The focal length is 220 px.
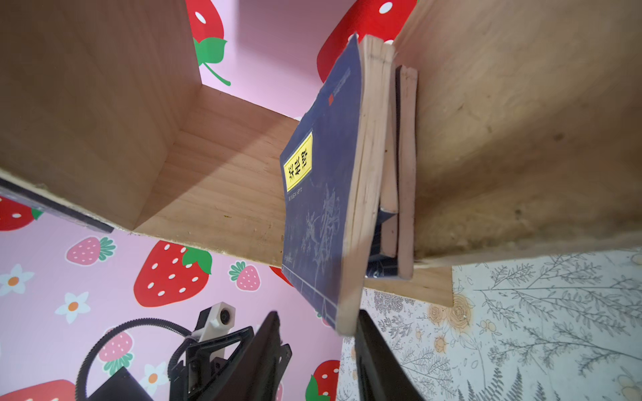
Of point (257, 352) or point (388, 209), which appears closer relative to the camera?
point (257, 352)

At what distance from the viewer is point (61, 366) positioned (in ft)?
1.620

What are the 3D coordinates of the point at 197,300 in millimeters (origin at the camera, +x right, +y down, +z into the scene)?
(-320, 258, 599)

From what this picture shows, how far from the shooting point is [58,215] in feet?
0.558

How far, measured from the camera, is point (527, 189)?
0.069 m

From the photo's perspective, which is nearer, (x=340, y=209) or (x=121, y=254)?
(x=340, y=209)

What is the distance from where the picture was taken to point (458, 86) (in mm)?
111

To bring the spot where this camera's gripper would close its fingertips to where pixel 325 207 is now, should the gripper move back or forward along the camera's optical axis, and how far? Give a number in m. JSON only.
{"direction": "forward", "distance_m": 0.028}

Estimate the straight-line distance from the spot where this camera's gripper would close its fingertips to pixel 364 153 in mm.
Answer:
71

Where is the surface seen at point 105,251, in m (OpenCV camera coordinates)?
(-0.539, 0.129, 0.570)

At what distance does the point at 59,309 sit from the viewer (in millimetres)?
516

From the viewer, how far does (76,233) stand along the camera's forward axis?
0.562 metres

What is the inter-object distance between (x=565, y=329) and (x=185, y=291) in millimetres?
709

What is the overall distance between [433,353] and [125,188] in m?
0.436

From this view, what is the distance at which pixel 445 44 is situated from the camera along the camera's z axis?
130 mm

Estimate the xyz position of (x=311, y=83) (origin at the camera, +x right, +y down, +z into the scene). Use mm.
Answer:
(-11, -181, 384)

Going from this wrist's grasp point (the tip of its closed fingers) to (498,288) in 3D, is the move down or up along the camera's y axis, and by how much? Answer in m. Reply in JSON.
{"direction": "down", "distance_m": 0.054}

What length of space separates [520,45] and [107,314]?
2.632 ft

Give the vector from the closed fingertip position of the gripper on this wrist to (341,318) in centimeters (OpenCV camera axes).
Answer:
(0.9, -0.6, -0.8)

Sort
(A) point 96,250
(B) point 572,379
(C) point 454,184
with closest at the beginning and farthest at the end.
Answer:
(C) point 454,184 < (B) point 572,379 < (A) point 96,250

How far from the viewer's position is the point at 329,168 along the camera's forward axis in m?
0.126

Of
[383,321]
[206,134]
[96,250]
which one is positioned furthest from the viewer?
[96,250]

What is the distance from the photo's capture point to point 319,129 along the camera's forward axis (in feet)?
0.520

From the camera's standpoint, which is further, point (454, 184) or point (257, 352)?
point (454, 184)

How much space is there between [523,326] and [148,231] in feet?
1.359

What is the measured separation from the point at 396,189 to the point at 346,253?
1.71 inches

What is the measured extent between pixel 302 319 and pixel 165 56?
0.648 metres
